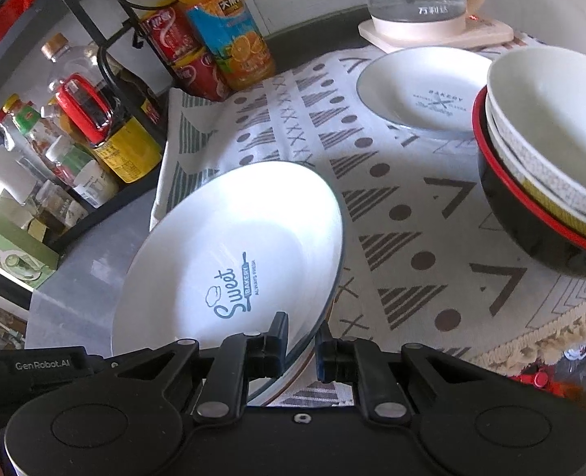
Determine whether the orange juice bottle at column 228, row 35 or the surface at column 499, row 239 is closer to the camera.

The surface at column 499, row 239

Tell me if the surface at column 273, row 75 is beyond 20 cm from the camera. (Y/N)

Y

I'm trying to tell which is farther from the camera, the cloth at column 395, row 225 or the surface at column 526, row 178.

The cloth at column 395, row 225

